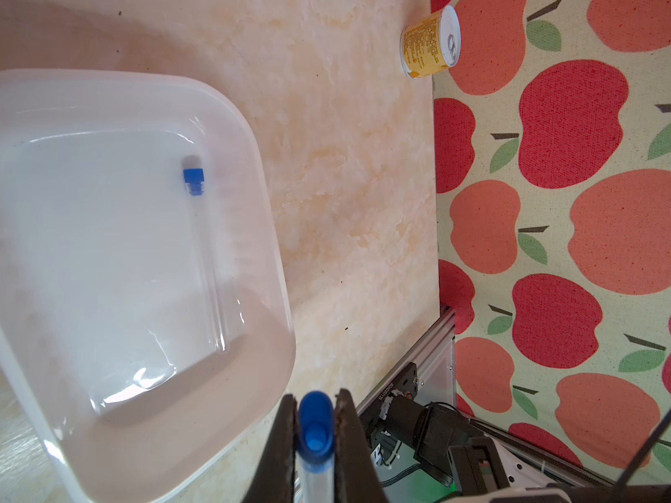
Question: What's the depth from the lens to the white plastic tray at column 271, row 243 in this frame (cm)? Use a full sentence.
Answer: The distance from the camera to the white plastic tray at column 271, row 243 is 22.2 cm.

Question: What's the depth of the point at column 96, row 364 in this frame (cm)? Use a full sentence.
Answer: The distance from the camera to the point at column 96, row 364 is 19.0 cm.

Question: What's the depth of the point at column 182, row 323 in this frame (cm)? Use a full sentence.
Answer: The distance from the camera to the point at column 182, row 323 is 23.4 cm.

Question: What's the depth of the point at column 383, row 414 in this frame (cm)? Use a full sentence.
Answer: The distance from the camera to the point at column 383, row 414 is 48.5 cm.

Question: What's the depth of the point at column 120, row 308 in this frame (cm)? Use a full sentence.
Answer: The distance from the camera to the point at column 120, row 308 is 19.8 cm.

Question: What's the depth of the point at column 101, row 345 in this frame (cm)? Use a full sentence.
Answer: The distance from the camera to the point at column 101, row 345 is 19.1 cm.

